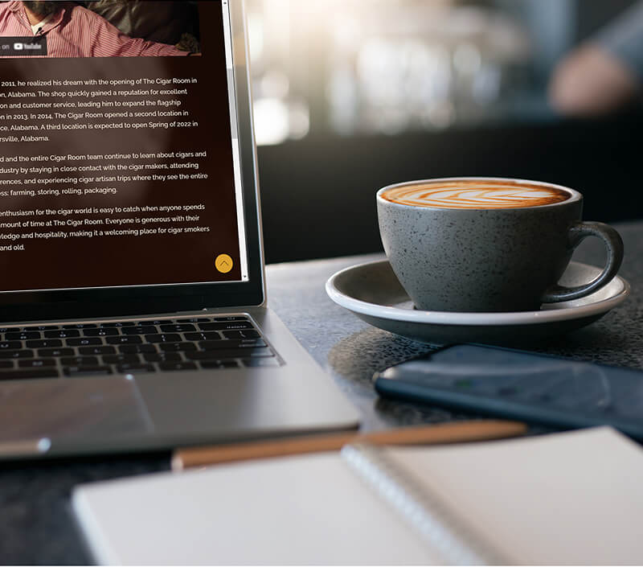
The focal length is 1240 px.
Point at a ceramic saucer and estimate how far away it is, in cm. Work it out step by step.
Pixel: (468, 327)
Edges: (331, 298), (616, 306)
Size in pixels = sqrt((616 - 331)**2 + (306 - 298)**2) = 285 px
True size ~ 13.7 cm
Depth = focal length * true size / size in pixels = 1240 * 13.7 / 285 = 59.6 cm
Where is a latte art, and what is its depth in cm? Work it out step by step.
Pixel: (476, 195)
Edges: (381, 194), (571, 195)
Size in pixels = sqrt((571 - 381)**2 + (195 - 194)**2) = 190 px
True size ~ 9.9 cm
Depth = focal length * true size / size in pixels = 1240 * 9.9 / 190 = 64.6 cm
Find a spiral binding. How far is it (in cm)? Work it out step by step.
Pixel: (420, 509)
Edges: (345, 446), (502, 564)
Size in pixels = sqrt((502 - 345)**2 + (564 - 446)**2) = 196 px
True size ~ 6.9 cm
Depth = focal length * true size / size in pixels = 1240 * 6.9 / 196 = 43.7 cm
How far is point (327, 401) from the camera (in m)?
0.53
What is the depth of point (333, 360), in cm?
60.0
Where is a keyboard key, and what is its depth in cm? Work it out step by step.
Pixel: (228, 354)
Edges: (185, 355), (272, 351)
Size in pixels = sqrt((272 - 185)**2 + (355 - 351)**2) = 87 px
True size ~ 4.1 cm
Depth = focal length * true size / size in pixels = 1240 * 4.1 / 87 = 58.4 cm
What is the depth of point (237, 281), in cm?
67.1
